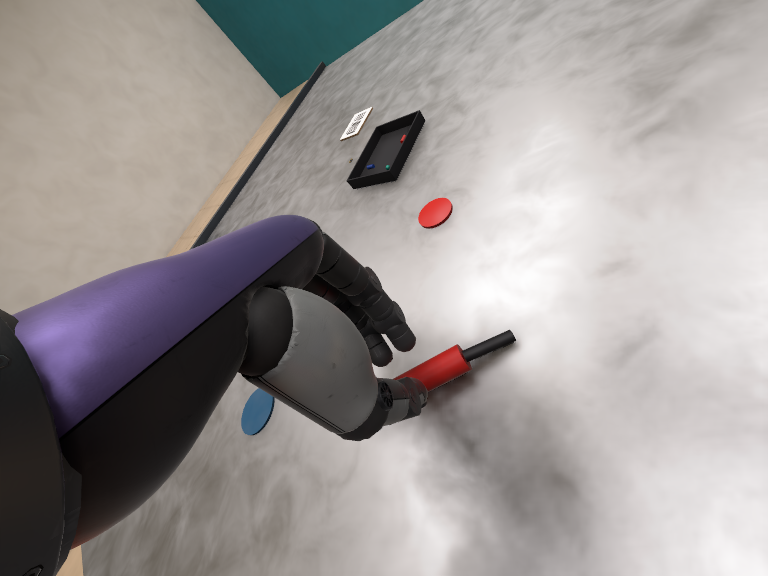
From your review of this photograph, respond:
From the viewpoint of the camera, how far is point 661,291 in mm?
242

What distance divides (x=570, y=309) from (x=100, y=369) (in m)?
0.314

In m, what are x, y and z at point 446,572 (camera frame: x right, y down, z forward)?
(0.049, 0.222, 0.232)

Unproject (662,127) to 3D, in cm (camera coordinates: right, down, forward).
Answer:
(29.0, -16.7, 31.0)

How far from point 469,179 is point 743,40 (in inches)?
11.56

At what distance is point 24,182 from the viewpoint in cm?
387.1

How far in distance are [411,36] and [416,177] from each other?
0.695 m

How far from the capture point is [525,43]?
0.534 m

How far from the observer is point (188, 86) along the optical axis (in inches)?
199.90

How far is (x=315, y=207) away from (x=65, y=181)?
562.7 cm

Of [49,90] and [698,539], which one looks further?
[49,90]

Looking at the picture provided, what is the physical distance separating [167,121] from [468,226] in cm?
640.6

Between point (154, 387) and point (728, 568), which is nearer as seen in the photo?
point (154, 387)

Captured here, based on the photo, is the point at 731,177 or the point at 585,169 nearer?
the point at 731,177

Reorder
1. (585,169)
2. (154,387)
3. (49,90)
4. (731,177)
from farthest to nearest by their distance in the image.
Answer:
(49,90)
(585,169)
(731,177)
(154,387)

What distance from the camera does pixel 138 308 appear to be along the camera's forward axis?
0.084m

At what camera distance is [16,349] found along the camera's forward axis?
64 mm

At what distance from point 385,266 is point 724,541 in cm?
38.4

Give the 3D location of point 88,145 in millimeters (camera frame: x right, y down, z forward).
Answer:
(-4238, -2044, 4267)

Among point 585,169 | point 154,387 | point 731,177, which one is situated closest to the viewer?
point 154,387

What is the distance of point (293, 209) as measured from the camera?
768mm

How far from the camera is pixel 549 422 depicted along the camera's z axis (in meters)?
0.241

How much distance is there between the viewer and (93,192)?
434.6cm
